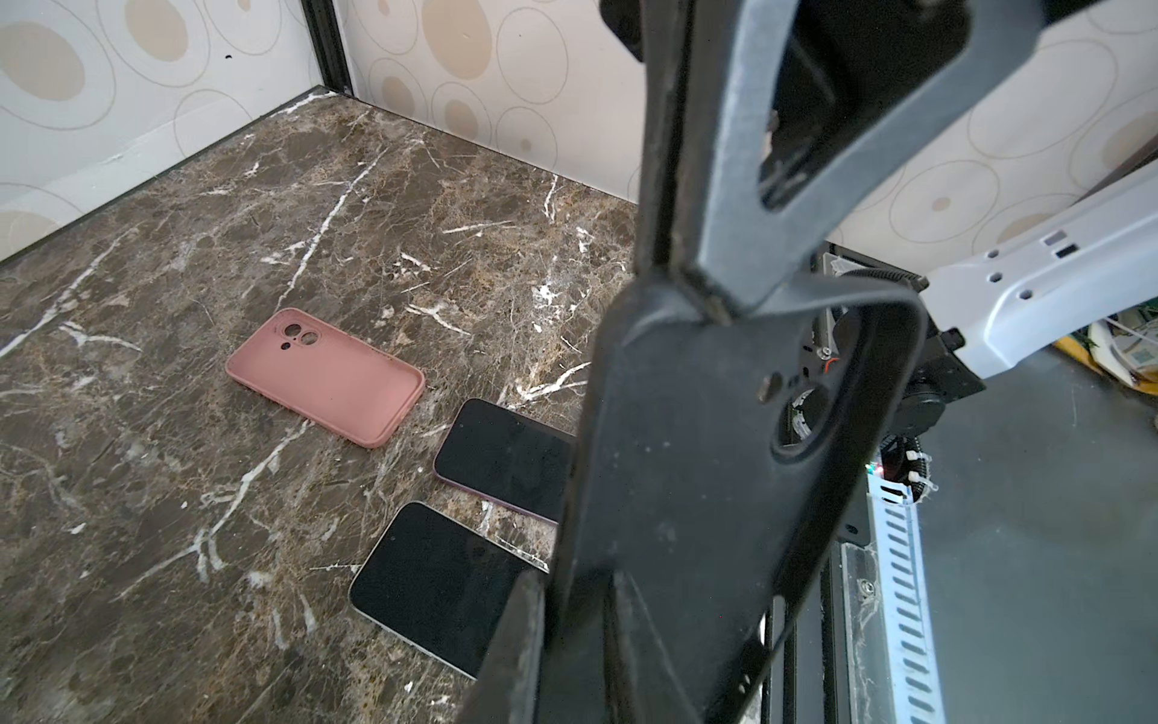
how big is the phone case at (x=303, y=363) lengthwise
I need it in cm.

15.4 cm

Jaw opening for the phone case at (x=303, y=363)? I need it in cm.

7.6 cm

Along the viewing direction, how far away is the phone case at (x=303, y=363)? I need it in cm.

35.0 cm

